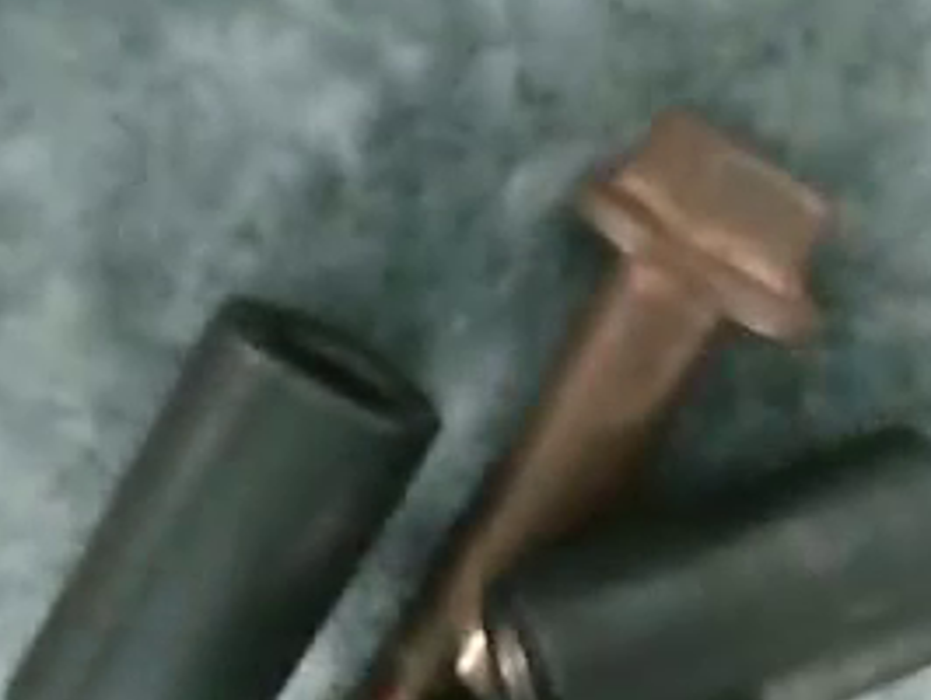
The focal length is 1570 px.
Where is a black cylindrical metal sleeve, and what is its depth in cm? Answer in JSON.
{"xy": [288, 442], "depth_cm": 11.6}
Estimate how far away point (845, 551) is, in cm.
11.9
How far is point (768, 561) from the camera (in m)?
0.118
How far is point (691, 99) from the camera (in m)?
0.125
